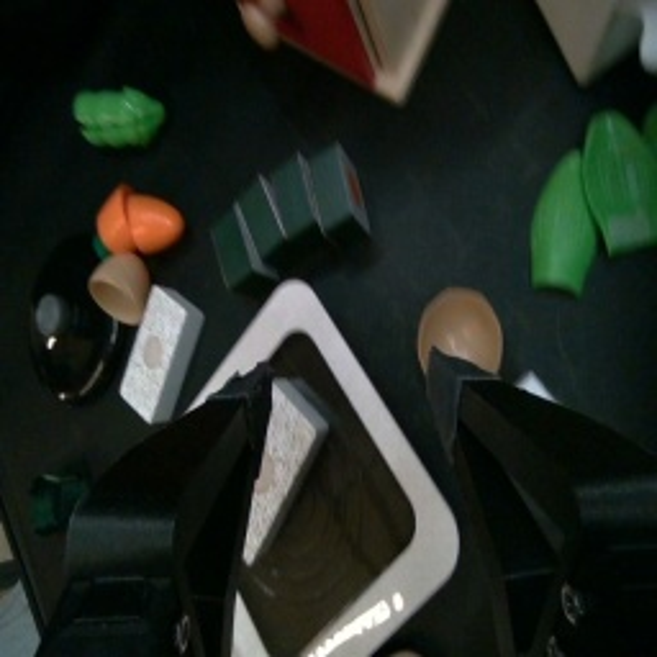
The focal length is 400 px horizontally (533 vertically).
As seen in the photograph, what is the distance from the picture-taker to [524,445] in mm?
86

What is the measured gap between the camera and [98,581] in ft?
0.23

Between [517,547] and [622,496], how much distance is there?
3.9 centimetres

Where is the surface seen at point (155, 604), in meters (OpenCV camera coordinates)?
(-0.030, 0.035, 0.067)

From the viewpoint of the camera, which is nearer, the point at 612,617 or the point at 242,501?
the point at 612,617

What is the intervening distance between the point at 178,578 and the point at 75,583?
0.02 metres

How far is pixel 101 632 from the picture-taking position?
64 mm

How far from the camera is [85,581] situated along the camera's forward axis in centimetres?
7.0

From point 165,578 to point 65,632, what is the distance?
0.02 meters

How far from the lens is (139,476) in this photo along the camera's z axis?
7.9 cm

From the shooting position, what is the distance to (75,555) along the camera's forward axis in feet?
0.23

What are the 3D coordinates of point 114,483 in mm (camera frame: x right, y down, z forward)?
(-42, 23, 77)

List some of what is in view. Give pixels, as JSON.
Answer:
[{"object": "white scale", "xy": [381, 406]}, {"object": "rice", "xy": [288, 442]}]

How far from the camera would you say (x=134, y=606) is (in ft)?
0.22

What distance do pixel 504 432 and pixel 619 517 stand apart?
1.06 inches

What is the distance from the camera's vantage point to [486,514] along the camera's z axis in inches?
4.31
